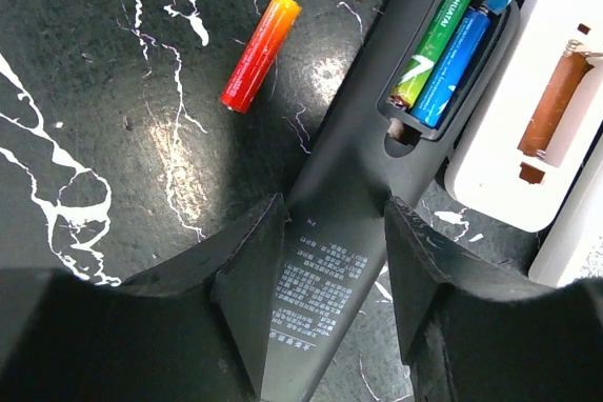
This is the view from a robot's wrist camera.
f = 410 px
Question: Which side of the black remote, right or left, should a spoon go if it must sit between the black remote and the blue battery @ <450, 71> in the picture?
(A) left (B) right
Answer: B

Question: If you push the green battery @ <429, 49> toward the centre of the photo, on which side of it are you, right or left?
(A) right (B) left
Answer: A

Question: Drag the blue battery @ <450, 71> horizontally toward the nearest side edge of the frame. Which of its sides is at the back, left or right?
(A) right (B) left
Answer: B

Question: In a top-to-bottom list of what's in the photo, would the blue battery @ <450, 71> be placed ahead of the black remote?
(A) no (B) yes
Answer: B

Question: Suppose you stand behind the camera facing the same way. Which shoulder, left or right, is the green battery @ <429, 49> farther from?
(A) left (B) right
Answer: A

